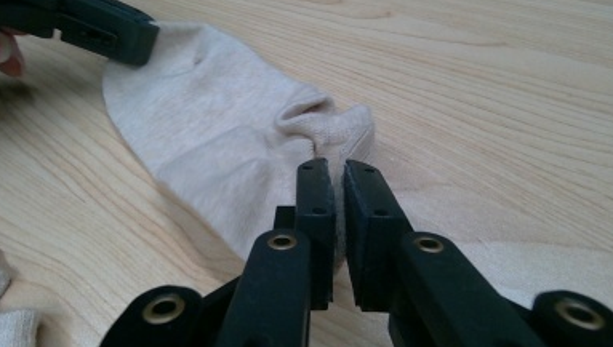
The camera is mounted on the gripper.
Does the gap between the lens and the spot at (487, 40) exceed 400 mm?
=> No
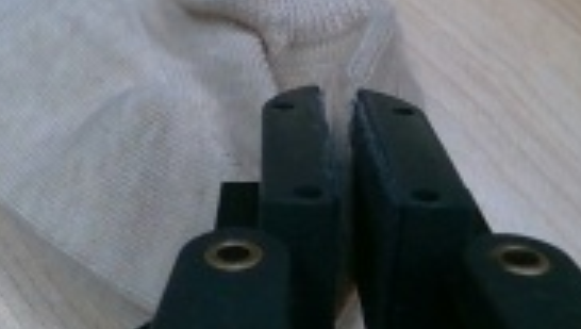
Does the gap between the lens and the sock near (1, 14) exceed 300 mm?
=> No
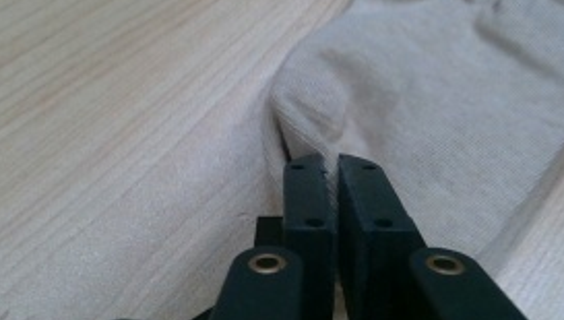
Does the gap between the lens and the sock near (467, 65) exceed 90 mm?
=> Yes
